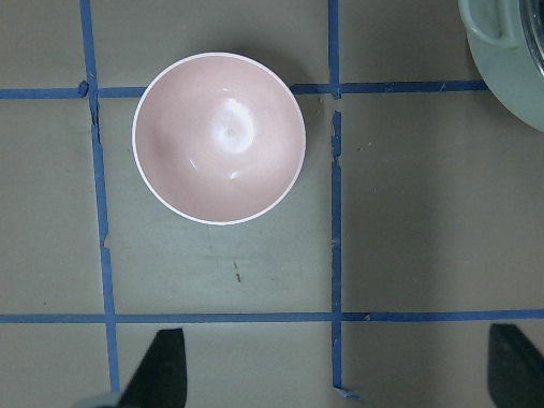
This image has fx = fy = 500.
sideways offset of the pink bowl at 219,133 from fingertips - left 9 centimeters
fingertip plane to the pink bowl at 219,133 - 33 centimeters
